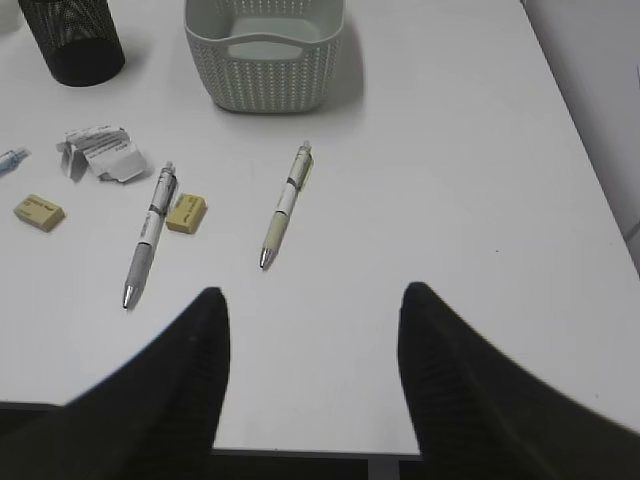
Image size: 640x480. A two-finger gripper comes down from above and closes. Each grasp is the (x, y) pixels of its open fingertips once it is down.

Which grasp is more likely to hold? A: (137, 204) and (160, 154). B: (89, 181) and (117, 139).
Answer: B

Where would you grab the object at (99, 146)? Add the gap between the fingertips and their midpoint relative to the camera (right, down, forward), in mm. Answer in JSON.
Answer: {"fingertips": [[54, 153], [156, 159]], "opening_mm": 89, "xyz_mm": [-193, -58, 441]}

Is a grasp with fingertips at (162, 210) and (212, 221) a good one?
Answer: Yes

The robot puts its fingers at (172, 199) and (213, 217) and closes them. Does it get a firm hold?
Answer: Yes

